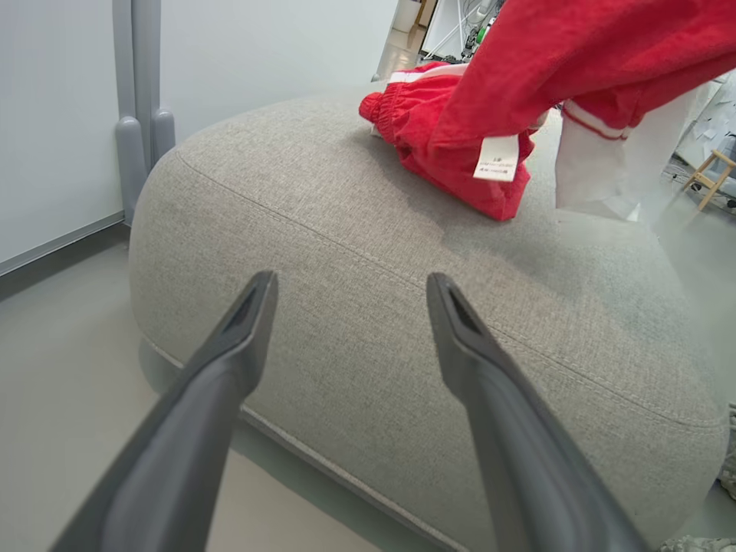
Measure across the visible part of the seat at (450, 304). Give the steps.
True span ≈ 50.1 cm
Endpoints: (194, 134), (712, 479)
Span in the image = √((712 - 194)² + (479 - 134)²) = 622 px
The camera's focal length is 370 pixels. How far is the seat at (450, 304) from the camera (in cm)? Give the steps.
Distance = focal length × true span / span in the image = 370 × 50.1 / 622 = 29.8 cm
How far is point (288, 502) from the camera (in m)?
0.43
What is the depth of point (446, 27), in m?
3.49
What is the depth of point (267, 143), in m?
0.34
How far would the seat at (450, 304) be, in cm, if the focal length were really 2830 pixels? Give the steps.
Distance = focal length × true span / span in the image = 2830 × 50.1 / 622 = 227.9 cm
